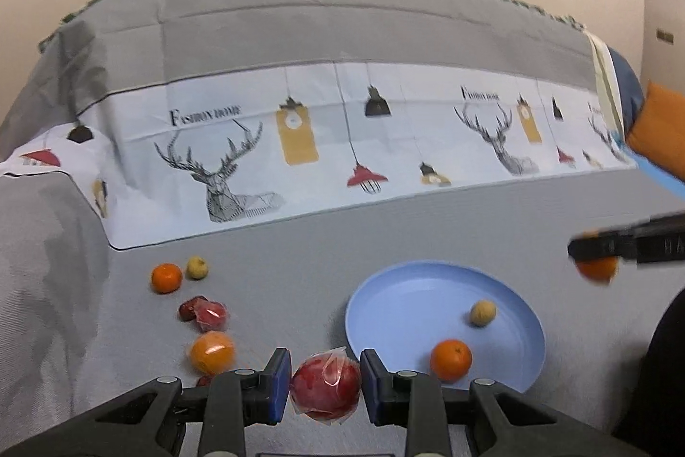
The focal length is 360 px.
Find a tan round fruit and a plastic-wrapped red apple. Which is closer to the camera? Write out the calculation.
Tan round fruit: pixel (483, 314), depth ≈ 33.5 cm
Plastic-wrapped red apple: pixel (326, 390), depth ≈ 12.8 cm
Comparison: 12.8 < 33.5
Answer: plastic-wrapped red apple
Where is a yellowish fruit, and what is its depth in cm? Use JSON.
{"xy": [197, 268], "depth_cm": 40.6}
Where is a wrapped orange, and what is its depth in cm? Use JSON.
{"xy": [212, 352], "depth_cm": 28.7}
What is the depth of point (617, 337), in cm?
31.1
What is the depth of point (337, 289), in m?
0.404
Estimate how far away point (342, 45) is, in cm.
59.6
